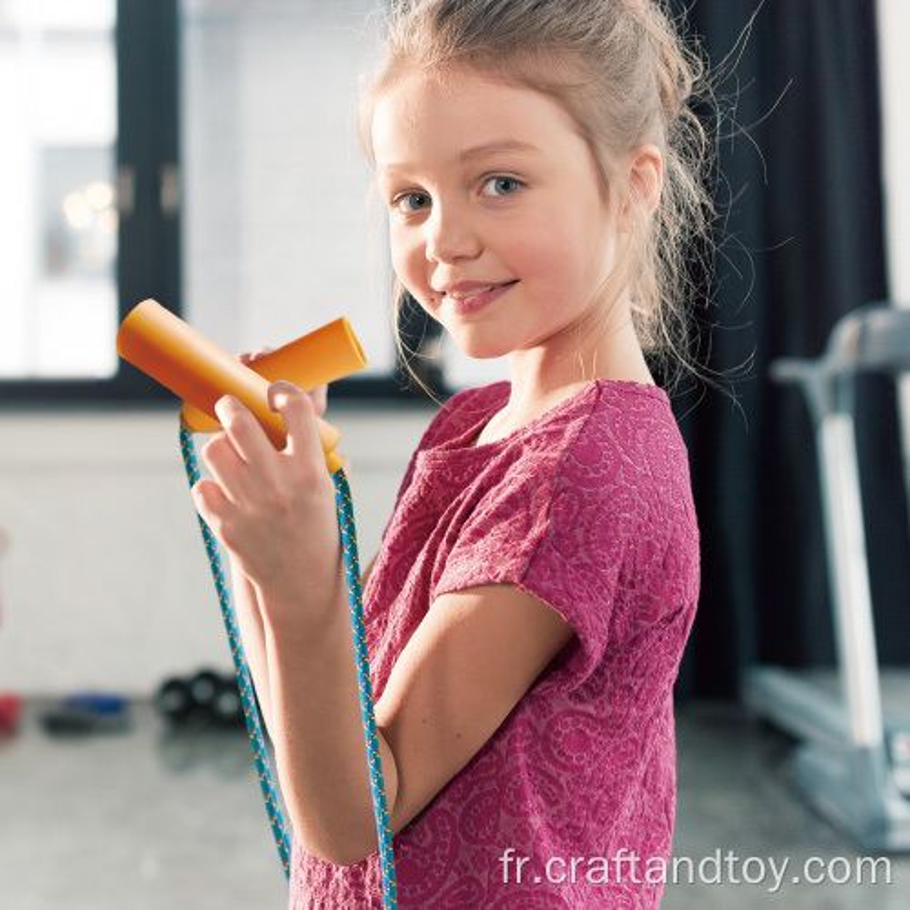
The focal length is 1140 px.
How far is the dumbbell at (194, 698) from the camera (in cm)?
295.3
